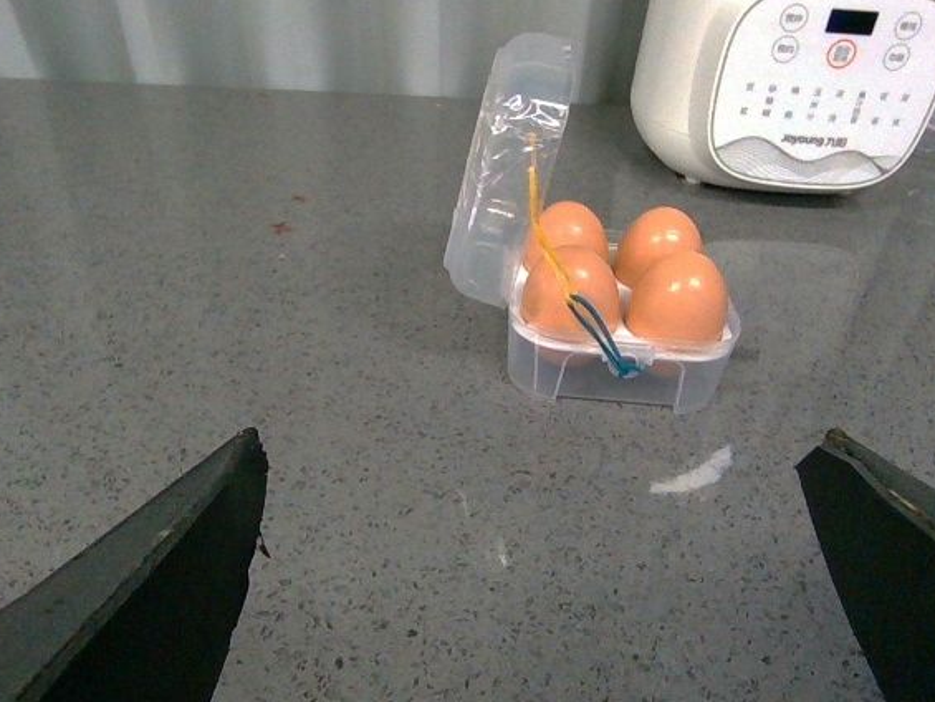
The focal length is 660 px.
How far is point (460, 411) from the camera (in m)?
0.279
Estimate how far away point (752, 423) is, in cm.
28.3
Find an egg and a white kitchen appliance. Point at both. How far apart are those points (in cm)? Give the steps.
Egg: pixel (677, 308), depth ≈ 26.4 cm
White kitchen appliance: pixel (801, 35), depth ≈ 41.4 cm
Difference across the image ≈ 21.4 cm
Depth difference = 41.4 − 26.4 = 15.0 cm
Distance = √(difference across the image² + depth difference²) = √(21.4² + 15.0²) = 26.1 cm
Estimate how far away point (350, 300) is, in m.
0.351
